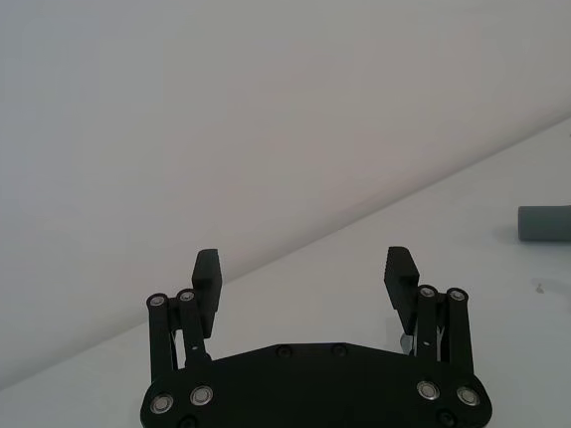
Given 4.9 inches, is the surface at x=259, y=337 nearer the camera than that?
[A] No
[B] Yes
[A] No
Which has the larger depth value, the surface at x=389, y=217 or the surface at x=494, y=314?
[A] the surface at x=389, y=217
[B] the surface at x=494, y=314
[A] the surface at x=389, y=217
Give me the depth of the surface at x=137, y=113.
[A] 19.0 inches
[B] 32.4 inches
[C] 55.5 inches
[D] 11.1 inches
[D] 11.1 inches
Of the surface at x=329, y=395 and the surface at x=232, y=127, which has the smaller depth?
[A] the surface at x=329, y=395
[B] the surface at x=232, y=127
[A] the surface at x=329, y=395
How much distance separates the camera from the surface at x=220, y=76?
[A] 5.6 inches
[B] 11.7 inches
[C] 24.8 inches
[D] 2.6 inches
[B] 11.7 inches
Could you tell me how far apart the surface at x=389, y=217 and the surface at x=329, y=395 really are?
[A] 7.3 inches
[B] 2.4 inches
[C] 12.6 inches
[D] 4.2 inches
[C] 12.6 inches
